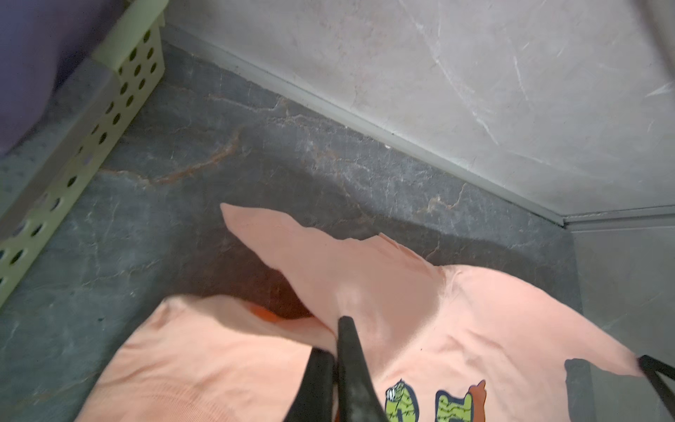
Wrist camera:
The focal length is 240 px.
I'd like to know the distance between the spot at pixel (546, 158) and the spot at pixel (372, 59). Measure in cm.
It's about 34.5 cm.
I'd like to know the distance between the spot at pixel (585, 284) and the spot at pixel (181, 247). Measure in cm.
It's about 83.0 cm.
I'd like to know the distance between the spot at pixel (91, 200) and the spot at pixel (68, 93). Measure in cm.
It's about 8.6 cm.
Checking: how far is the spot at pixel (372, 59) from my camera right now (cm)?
25.2 cm.
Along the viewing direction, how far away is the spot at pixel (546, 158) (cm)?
It's roughly 38.9 cm from the lens.
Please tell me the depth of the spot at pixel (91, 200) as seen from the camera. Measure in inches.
The depth is 6.4 in.
